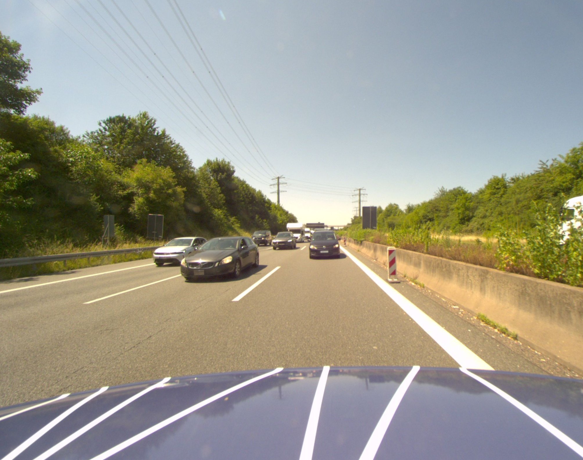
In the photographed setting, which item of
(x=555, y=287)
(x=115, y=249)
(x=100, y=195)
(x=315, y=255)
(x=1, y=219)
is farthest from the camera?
(x=100, y=195)

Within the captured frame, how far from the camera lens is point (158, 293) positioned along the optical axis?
8.35m

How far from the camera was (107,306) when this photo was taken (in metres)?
7.13

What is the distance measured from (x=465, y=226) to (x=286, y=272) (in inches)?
1791

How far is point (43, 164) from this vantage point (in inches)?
982

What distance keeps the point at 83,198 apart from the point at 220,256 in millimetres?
18006

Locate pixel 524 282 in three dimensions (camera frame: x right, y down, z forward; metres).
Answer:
(3.27, 0.74, 3.28)

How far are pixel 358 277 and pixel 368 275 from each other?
0.43 meters

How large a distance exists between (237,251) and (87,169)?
2187 centimetres

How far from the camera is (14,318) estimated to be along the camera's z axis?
6.52m

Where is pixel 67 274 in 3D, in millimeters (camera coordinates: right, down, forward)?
(-10096, 2081, 13760)

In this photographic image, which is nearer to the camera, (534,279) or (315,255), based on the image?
(534,279)

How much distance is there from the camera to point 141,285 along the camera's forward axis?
32.2 ft

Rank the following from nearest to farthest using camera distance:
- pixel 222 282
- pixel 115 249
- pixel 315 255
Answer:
pixel 222 282 → pixel 315 255 → pixel 115 249

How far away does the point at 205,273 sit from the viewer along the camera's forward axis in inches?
349

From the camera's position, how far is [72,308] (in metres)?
7.10

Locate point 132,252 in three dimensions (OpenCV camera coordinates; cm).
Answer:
(-1037, 155, 1939)

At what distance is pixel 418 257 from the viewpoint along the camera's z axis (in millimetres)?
7429

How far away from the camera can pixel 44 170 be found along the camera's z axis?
21450 mm

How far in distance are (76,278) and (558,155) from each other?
46201 mm

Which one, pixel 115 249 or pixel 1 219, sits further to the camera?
pixel 115 249

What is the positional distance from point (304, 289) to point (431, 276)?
11.6 feet

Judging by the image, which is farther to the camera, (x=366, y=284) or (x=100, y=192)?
(x=100, y=192)
